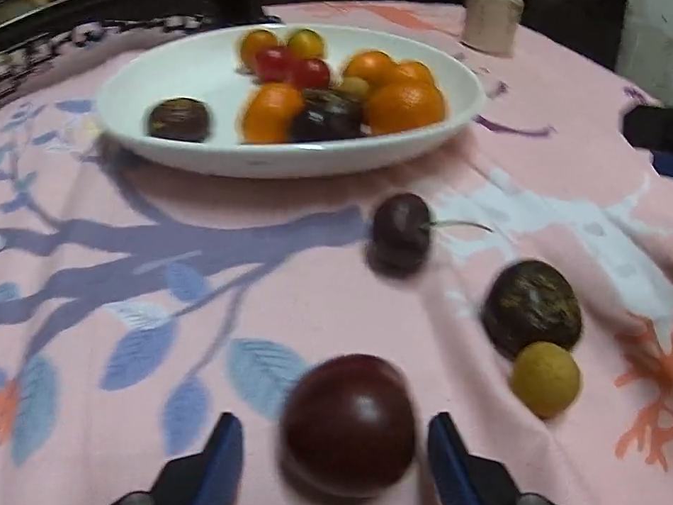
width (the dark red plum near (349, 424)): 37 mm.
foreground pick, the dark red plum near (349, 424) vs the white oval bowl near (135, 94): The dark red plum.
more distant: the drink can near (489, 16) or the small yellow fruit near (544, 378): The drink can.
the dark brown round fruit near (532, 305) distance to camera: 148 mm.
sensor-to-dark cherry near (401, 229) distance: 166 mm.
